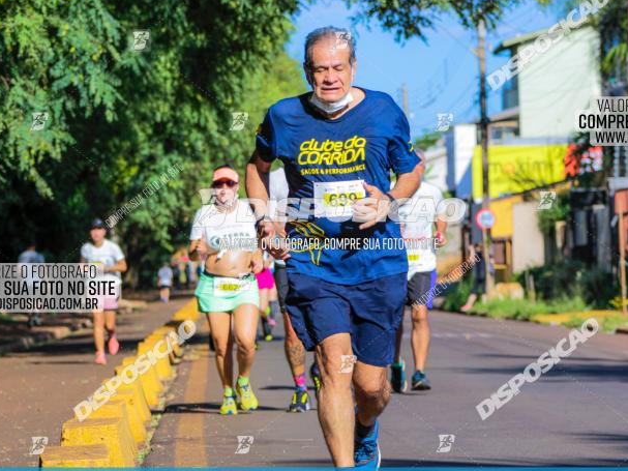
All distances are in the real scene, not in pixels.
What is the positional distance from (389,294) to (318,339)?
0.40 m

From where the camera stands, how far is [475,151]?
64.0 meters

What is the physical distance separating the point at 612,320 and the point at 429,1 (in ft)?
30.6

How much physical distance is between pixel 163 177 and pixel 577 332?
9263 millimetres

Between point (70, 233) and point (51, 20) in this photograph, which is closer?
point (51, 20)

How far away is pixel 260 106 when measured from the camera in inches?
1900

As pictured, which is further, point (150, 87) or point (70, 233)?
point (70, 233)

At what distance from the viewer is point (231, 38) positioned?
2201cm

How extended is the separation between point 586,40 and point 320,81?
55.7 m

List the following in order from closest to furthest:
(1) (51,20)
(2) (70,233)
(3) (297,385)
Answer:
(3) (297,385) < (1) (51,20) < (2) (70,233)

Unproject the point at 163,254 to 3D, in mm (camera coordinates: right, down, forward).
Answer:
(-8350, 1036, 79557)

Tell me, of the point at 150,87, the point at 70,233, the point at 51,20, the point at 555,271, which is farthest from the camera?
the point at 70,233

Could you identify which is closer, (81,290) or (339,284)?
(339,284)

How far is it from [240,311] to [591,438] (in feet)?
10.4

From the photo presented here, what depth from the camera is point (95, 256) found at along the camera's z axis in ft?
59.8

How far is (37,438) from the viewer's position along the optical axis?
1027 centimetres

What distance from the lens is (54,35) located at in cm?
1788

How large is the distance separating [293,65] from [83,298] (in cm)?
4828

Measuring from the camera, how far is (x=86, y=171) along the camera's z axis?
3301cm

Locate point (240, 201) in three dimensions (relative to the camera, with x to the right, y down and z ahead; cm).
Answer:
(-60, -28, 1168)

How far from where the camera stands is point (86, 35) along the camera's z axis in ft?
57.5

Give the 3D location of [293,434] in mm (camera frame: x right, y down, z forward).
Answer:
(-142, 1365, 9808)

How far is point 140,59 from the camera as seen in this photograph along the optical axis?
20.0 m
